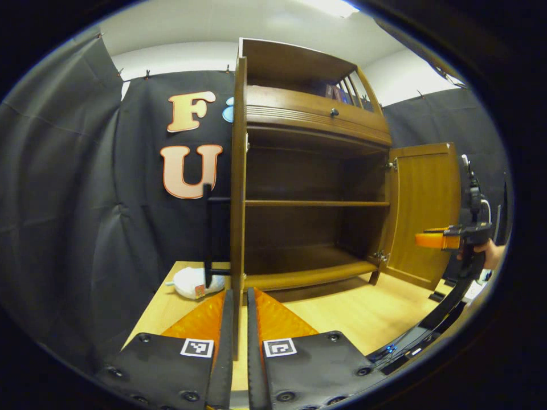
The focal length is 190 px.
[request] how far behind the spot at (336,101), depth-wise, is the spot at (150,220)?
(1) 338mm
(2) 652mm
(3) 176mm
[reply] (1) 338mm
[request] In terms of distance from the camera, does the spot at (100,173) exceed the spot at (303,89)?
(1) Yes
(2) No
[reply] (2) No
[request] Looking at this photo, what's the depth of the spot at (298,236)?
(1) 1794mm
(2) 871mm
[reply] (2) 871mm
